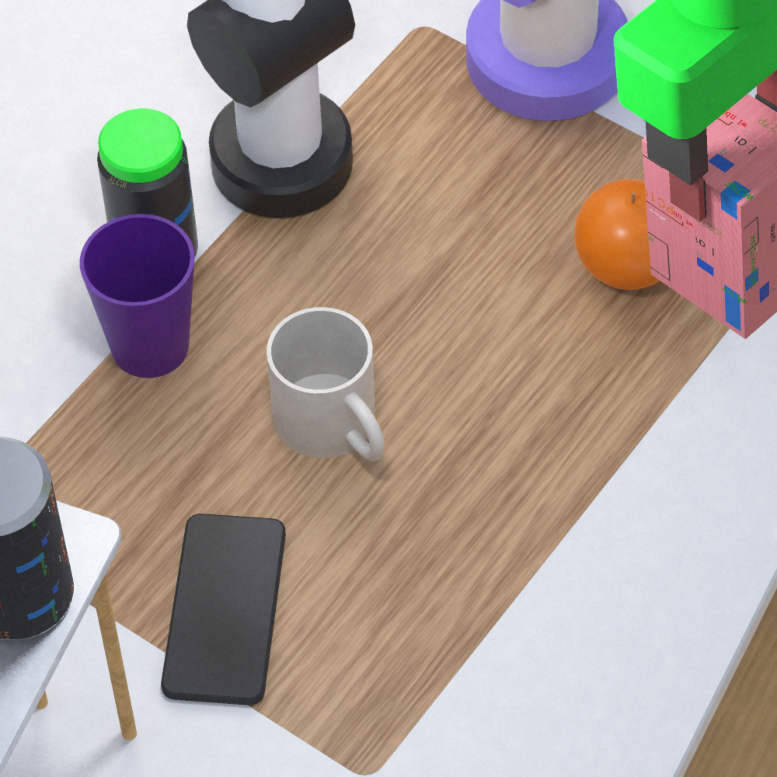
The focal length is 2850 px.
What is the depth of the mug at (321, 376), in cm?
200.1
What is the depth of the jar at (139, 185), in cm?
200.8
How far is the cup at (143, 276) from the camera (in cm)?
210.2
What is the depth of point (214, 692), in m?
1.88
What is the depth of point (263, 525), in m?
1.95
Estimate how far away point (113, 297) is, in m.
2.02
